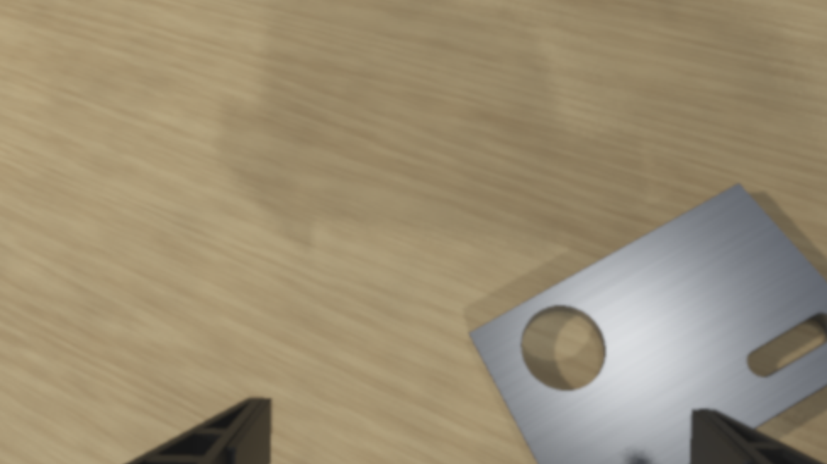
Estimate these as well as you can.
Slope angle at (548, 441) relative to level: 0 degrees
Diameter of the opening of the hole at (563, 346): 29 mm
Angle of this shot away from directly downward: 23 degrees
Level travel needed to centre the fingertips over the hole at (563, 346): 39 mm
